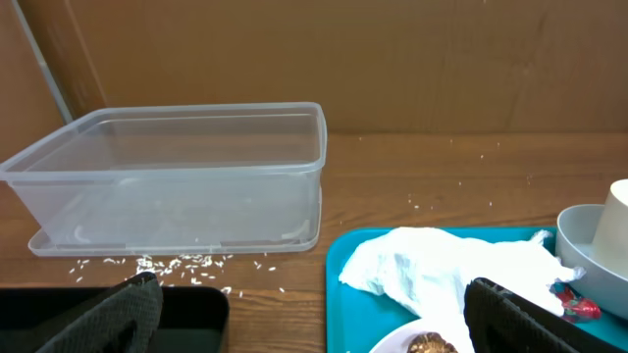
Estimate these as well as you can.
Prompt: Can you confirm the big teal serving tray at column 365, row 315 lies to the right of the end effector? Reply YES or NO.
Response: YES

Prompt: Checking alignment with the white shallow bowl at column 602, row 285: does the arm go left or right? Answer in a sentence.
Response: The white shallow bowl at column 602, row 285 is positioned to the gripper's right.

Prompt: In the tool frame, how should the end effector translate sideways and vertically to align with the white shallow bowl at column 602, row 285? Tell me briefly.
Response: The gripper should go 22.9 centimeters right and 11.6 centimeters down.

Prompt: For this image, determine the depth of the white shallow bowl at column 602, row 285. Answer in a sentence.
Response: From the viewpoint of this photo, the white shallow bowl at column 602, row 285 is 25.1 centimeters away.

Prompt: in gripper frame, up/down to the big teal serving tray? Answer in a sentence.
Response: In the tool frame, the up-or-down offset from the tool line to the big teal serving tray is 15.1 centimeters down.

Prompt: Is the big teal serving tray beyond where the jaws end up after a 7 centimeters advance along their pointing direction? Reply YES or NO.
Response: YES

